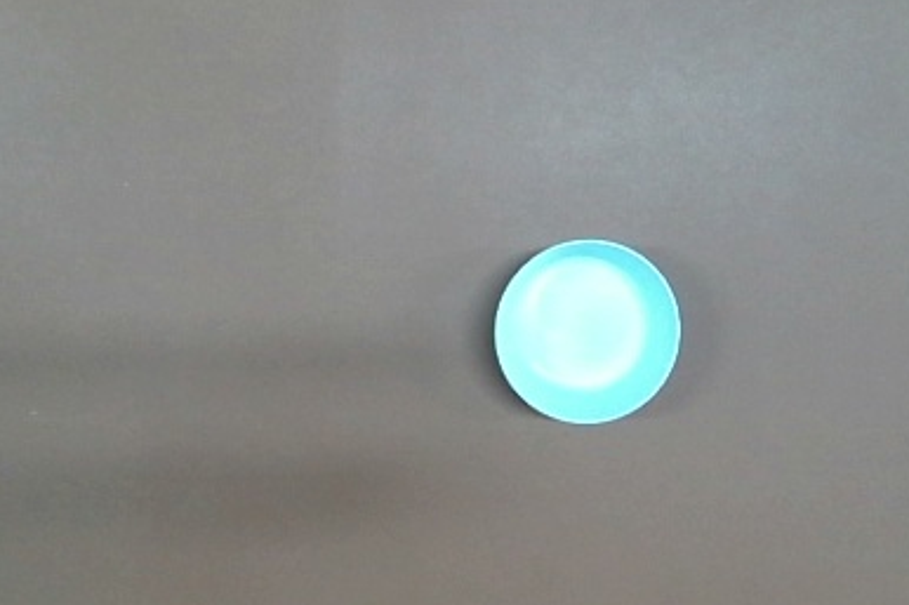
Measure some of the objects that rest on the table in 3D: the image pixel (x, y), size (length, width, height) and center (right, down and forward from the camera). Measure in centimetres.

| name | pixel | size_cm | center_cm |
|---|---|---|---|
| light blue round lid | [587, 330] | [11.6, 11.5, 3.5] | [8.7, 1.9, 60.6] |

